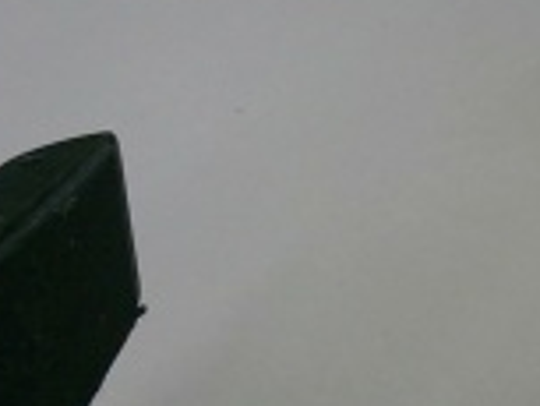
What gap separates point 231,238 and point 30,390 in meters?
0.188

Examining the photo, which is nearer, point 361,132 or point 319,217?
point 319,217

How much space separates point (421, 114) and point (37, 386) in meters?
0.248

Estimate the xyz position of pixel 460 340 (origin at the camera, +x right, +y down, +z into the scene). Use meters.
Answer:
(0.059, 0.042, 0.229)

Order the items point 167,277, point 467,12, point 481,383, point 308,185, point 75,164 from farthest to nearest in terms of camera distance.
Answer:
1. point 467,12
2. point 308,185
3. point 167,277
4. point 481,383
5. point 75,164

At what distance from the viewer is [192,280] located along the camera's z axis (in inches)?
9.94

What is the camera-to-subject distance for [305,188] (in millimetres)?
280

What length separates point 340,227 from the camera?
0.265 meters

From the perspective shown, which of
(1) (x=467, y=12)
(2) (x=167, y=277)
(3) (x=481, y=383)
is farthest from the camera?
(1) (x=467, y=12)

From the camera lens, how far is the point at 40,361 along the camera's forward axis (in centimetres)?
7.8

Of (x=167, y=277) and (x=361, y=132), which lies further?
(x=361, y=132)

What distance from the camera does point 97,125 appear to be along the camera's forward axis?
1.015 feet

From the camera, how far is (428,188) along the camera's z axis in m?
0.276

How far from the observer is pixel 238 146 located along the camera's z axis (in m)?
0.297

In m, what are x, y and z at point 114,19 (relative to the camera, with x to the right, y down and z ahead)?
(-0.068, -0.083, 0.362)

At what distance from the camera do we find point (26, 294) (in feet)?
0.250

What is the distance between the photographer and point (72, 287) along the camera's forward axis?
84 millimetres

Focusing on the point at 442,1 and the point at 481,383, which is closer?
the point at 481,383

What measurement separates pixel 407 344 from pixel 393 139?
9.5 centimetres

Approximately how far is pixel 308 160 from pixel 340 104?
0.119ft

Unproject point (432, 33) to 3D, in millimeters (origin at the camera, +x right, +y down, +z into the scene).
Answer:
(75, -78, 345)

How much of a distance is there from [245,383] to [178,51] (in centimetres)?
16.9

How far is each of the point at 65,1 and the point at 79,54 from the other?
0.045m
